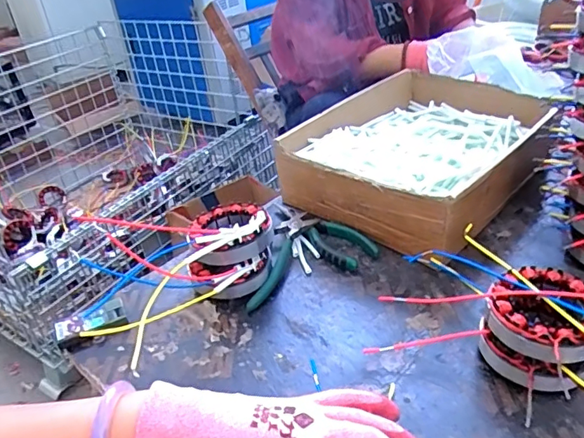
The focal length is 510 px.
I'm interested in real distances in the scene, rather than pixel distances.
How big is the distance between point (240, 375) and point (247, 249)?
4.64 inches

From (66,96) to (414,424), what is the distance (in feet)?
4.985

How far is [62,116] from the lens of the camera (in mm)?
1702

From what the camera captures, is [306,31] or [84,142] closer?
[306,31]

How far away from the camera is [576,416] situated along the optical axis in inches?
15.14

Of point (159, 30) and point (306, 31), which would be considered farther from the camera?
point (159, 30)

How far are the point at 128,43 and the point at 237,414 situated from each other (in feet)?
5.036

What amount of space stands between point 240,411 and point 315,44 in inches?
36.26

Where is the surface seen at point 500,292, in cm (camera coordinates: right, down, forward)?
(17.0, 6.0, 41.1)

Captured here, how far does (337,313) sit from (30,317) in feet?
2.739

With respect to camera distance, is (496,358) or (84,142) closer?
(496,358)

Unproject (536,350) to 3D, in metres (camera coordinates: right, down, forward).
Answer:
(0.182, 0.098, 0.377)

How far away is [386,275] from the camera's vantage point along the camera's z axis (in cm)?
53.2

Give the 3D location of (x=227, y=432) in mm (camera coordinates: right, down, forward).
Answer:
(-39, 129, 307)

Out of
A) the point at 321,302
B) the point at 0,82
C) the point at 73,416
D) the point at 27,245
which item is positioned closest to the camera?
the point at 73,416

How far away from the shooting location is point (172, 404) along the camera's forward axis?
0.317m

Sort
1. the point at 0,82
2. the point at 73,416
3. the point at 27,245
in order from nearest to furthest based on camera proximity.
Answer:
the point at 73,416
the point at 27,245
the point at 0,82

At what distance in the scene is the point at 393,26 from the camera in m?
1.095

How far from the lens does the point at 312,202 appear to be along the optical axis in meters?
0.621

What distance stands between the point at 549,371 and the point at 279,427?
21.7 cm

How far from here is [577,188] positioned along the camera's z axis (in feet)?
1.602

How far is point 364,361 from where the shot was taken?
444 mm

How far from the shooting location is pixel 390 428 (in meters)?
0.335
